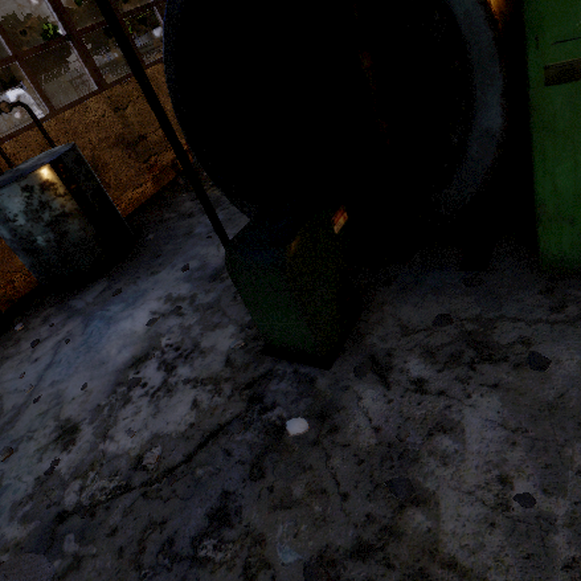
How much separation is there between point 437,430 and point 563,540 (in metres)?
0.92

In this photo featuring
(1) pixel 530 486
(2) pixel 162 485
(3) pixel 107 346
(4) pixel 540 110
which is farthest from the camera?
(3) pixel 107 346

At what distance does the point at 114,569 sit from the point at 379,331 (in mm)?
2968

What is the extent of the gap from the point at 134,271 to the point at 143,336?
208cm

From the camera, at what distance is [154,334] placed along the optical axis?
5.61m

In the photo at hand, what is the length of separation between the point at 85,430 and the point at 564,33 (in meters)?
5.51

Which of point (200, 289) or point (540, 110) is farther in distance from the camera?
point (200, 289)

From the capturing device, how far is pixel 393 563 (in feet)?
9.20

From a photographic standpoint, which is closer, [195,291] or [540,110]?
[540,110]

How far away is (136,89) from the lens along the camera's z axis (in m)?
9.77

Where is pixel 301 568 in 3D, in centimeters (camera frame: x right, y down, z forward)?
(5, 180, 295)

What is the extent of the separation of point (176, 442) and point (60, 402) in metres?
2.06

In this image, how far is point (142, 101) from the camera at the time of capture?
391 inches

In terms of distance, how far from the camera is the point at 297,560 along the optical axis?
2.99 meters

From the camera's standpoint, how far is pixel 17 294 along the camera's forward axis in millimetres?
8164

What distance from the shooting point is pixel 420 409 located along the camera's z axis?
3519 millimetres

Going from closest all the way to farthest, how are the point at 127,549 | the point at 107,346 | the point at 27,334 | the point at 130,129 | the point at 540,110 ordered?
the point at 540,110
the point at 127,549
the point at 107,346
the point at 27,334
the point at 130,129

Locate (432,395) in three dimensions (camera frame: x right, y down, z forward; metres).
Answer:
(1.12, 0.82, 3.58)

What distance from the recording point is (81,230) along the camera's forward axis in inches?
282

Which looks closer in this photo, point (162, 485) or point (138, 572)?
point (138, 572)

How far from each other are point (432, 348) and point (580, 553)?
1679 millimetres

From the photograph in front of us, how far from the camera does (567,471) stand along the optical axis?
2875 millimetres

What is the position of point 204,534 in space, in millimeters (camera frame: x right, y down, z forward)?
(-668, 1820, 3329)
